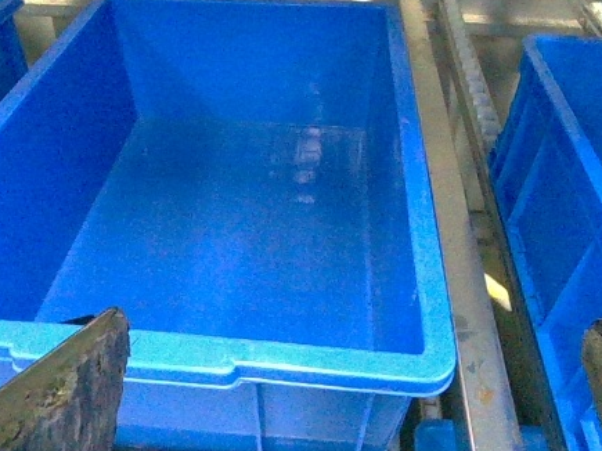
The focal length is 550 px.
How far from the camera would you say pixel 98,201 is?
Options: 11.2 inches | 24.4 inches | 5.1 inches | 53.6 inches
24.4 inches
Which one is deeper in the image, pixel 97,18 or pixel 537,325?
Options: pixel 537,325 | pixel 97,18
pixel 97,18
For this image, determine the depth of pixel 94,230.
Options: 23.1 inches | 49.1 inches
23.1 inches
